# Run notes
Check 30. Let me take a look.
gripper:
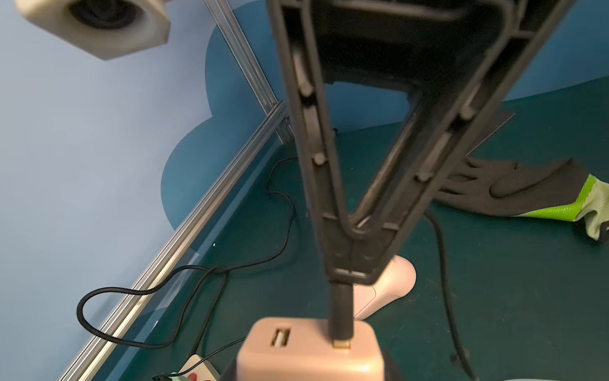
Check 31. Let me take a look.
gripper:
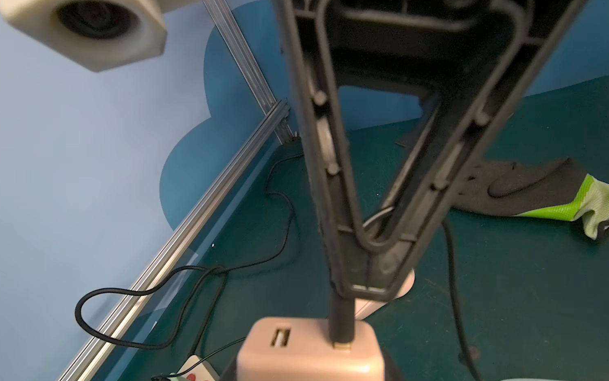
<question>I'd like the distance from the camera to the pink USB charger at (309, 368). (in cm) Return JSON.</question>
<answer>{"value_cm": 6.8}</answer>
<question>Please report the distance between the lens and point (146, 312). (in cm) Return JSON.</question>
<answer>{"value_cm": 47.7}</answer>
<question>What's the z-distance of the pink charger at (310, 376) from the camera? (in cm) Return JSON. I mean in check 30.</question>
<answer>{"value_cm": 6.7}</answer>
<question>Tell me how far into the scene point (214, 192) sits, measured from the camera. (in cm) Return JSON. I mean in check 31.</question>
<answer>{"value_cm": 57.5}</answer>
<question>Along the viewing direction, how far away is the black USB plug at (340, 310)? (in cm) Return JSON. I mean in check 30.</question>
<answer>{"value_cm": 7.2}</answer>
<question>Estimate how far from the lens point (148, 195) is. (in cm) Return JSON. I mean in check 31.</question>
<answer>{"value_cm": 50.2}</answer>
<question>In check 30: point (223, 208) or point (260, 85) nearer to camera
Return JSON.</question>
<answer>{"value": "point (223, 208)"}</answer>
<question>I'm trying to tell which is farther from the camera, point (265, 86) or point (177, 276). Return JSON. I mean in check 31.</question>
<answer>{"value": "point (265, 86)"}</answer>
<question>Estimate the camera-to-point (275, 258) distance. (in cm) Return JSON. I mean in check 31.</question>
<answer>{"value_cm": 47.9}</answer>
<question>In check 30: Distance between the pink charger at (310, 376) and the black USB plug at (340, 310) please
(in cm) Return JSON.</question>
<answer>{"value_cm": 1.6}</answer>
